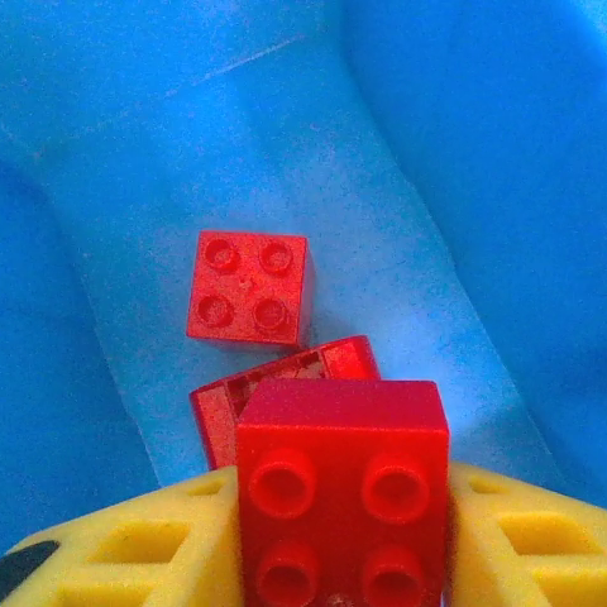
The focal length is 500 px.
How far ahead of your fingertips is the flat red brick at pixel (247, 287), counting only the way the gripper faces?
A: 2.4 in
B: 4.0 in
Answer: A: 2.4 in
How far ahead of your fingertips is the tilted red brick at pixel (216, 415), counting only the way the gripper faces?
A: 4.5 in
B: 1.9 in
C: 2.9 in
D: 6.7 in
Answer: B: 1.9 in
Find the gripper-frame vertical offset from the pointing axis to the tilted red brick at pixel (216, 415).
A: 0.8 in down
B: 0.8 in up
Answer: A: 0.8 in down
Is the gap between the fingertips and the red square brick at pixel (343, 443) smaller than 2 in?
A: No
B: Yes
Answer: B: Yes
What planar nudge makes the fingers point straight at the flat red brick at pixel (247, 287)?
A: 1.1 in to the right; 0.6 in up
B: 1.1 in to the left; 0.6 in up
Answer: B: 1.1 in to the left; 0.6 in up
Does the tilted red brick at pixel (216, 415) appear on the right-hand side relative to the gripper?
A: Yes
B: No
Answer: B: No
